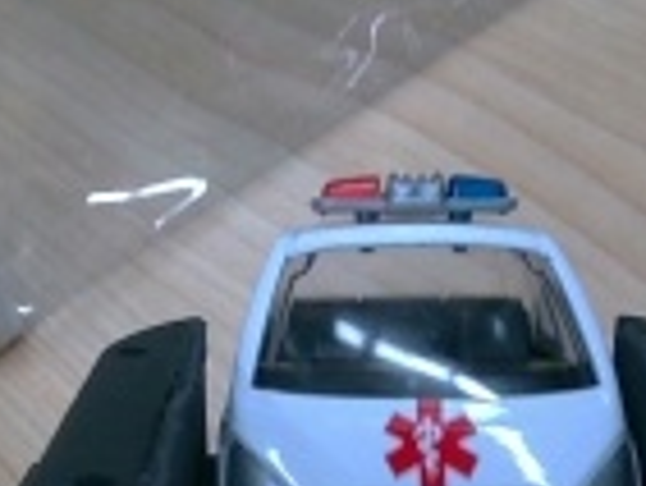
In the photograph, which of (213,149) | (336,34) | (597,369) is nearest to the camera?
(597,369)

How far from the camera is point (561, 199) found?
0.597 ft

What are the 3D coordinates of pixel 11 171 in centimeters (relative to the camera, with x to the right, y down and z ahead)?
(-5.8, -1.3, 18.7)

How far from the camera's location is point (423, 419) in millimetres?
81

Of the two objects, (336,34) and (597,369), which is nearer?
(597,369)

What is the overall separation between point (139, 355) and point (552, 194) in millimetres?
112

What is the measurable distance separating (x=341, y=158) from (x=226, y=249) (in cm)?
3.0

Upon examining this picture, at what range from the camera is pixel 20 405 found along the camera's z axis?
155mm

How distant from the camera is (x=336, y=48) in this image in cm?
21.0

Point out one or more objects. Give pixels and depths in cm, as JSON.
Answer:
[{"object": "white toy ambulance", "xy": [423, 433], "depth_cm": 8.0}]

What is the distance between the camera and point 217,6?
21.8cm

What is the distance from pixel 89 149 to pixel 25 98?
2.0 cm

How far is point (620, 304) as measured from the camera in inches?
6.56

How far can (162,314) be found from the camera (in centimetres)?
16.6

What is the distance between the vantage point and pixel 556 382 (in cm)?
8.4

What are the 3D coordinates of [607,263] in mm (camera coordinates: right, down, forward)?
(49, 4, 173)
